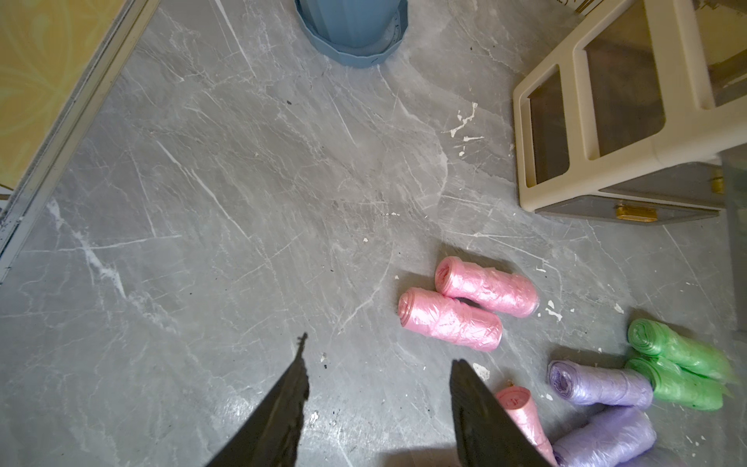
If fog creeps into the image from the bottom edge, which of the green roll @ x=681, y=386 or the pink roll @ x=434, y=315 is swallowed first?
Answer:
The green roll.
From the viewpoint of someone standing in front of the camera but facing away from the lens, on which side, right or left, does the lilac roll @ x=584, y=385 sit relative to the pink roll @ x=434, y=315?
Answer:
Right.
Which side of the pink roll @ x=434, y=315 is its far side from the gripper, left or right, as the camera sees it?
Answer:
Right.
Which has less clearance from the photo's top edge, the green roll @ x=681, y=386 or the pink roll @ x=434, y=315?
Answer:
The pink roll.
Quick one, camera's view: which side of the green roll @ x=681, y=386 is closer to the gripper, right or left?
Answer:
Left.
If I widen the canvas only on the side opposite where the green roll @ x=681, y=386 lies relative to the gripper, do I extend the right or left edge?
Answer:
Left.
